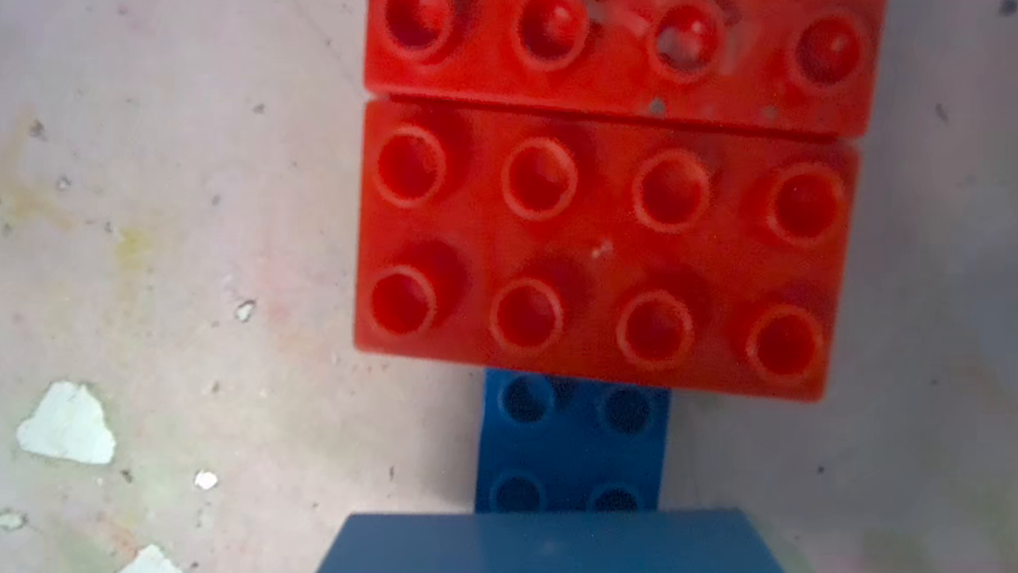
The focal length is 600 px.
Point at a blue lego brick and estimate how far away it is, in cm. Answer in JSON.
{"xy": [574, 436], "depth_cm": 10.2}
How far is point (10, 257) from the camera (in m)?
0.123
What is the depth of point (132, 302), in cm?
12.3
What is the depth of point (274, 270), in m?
0.121
